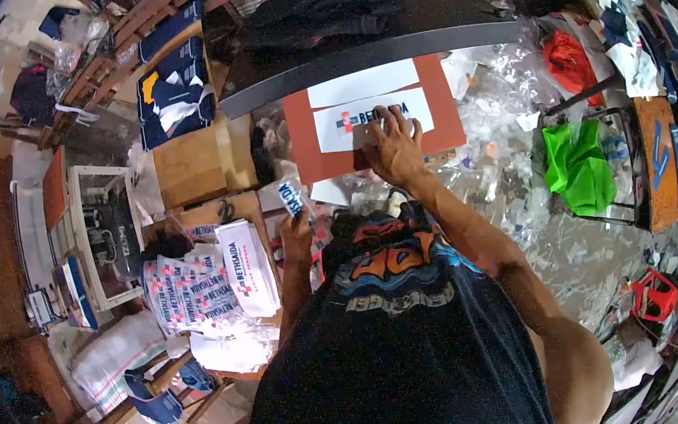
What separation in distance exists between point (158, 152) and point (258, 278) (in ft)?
2.42

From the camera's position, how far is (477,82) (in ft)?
3.93

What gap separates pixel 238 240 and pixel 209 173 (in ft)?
1.24

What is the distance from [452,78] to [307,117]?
113.2 cm

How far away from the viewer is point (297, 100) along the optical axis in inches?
22.38

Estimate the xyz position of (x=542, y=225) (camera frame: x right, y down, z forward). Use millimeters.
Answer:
(1200, 92, 1212)

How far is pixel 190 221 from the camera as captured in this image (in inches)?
30.23

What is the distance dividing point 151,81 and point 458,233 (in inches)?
48.86

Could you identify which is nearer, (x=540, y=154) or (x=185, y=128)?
(x=185, y=128)

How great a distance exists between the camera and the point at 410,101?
527 mm

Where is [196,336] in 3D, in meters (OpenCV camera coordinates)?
(-0.549, 0.477, 0.821)

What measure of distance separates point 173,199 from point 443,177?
1.30 metres

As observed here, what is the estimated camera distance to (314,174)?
0.58 m

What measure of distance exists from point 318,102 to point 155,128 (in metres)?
0.81

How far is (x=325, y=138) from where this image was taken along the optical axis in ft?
1.84

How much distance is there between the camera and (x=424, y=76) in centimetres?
51.9

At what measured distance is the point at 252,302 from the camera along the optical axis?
70.3 cm

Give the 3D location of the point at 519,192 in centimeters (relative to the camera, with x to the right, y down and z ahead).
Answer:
(102.9, -10.1, 124.0)

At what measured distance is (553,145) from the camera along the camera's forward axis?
3.484ft
